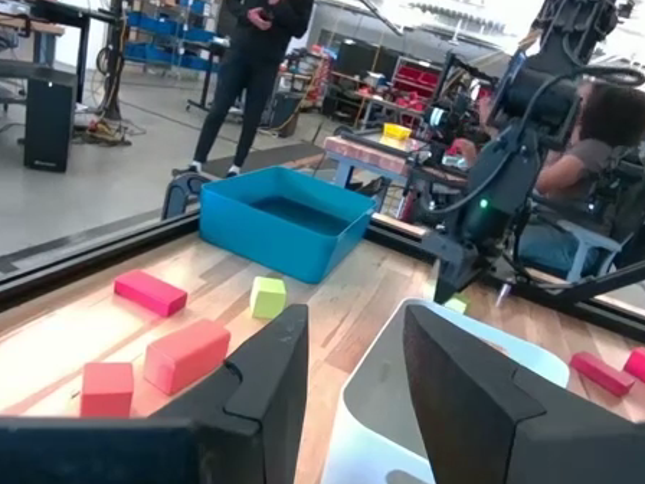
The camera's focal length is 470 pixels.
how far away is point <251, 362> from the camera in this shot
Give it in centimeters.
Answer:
7.4 centimeters.
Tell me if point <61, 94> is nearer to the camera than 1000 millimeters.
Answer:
No.
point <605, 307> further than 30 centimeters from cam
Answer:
Yes.
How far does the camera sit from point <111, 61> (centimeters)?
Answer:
389.1 centimeters.
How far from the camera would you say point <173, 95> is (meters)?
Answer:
5.371 meters.
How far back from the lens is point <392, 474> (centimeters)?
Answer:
23.8 centimeters.
